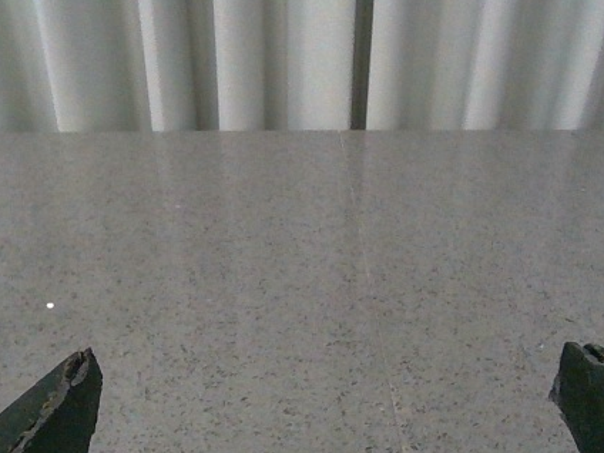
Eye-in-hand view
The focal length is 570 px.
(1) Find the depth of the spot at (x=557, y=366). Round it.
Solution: 34 centimetres.
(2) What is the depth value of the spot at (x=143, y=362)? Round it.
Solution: 33 centimetres.
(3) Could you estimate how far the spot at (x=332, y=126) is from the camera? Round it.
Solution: 70 centimetres.
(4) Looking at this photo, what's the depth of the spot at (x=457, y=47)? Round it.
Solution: 68 centimetres.
